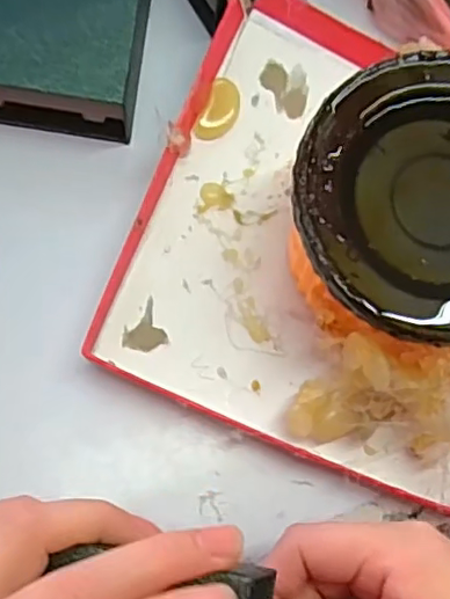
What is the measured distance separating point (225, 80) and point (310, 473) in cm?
19.6

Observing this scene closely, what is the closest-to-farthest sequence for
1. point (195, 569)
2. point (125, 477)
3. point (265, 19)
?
point (195, 569) < point (125, 477) < point (265, 19)

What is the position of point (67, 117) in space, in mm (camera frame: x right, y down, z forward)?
(-80, -90, 354)

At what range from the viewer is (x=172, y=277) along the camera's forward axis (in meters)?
0.324

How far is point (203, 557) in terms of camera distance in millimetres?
189

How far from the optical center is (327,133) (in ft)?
0.883

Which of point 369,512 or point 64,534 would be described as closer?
point 64,534

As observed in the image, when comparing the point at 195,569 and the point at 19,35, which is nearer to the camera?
the point at 195,569

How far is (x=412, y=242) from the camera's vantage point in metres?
0.269

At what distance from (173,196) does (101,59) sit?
0.070 metres

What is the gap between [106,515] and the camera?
0.215 meters

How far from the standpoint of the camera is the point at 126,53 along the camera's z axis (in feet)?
1.082

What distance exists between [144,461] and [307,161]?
15.1 centimetres

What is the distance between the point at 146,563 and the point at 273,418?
0.136 metres

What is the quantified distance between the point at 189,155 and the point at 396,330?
0.141 metres

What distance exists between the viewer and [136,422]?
309mm

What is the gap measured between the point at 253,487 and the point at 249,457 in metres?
0.014

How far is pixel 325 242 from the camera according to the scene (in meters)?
0.256

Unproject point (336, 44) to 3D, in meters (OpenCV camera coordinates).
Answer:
(0.056, -0.125, 0.355)

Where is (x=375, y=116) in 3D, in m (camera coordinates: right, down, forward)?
(0.060, -0.071, 0.276)

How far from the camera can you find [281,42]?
355 millimetres

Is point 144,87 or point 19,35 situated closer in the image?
point 19,35

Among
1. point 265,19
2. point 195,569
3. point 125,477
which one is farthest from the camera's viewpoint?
point 265,19
